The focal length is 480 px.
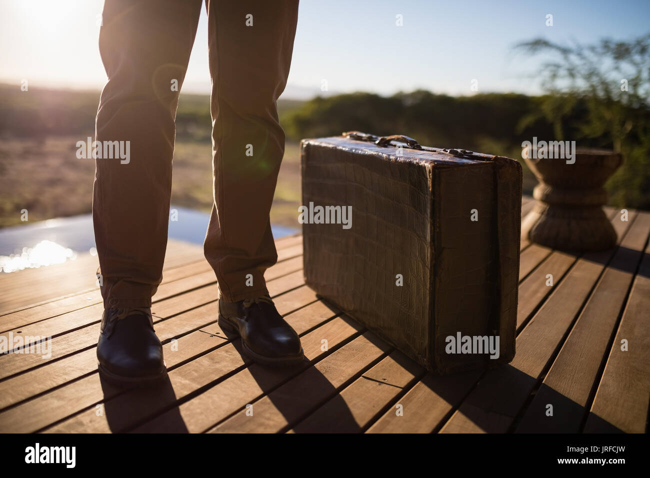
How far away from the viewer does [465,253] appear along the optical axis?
109 cm

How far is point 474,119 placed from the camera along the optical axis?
6035 mm

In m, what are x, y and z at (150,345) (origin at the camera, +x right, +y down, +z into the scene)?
(-0.38, 0.23, 1.03)

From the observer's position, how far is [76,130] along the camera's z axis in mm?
4812

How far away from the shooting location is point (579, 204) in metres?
2.26

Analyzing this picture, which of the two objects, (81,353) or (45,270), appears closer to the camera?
(81,353)

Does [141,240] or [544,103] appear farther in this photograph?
[544,103]

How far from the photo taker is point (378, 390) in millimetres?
1050

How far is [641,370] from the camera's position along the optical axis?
3.84 feet

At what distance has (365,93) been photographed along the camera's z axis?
6879 millimetres

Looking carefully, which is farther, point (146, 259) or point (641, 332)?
point (641, 332)

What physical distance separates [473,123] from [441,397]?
5.55 metres

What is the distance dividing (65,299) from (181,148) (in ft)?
17.0

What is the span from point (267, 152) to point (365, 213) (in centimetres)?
34

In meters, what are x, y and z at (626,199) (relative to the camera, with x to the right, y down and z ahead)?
(2.73, -0.35, 4.34)

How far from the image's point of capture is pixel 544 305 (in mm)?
1590

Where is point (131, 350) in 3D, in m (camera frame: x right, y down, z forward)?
(-0.41, 0.24, 1.02)

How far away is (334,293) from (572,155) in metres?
1.37

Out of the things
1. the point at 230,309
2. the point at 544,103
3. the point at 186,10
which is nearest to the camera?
the point at 186,10

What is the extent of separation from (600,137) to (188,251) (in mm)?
4401

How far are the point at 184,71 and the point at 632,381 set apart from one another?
125 cm

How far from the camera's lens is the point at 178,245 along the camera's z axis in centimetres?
250

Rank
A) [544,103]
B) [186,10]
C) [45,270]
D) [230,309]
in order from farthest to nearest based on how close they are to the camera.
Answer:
1. [544,103]
2. [45,270]
3. [230,309]
4. [186,10]
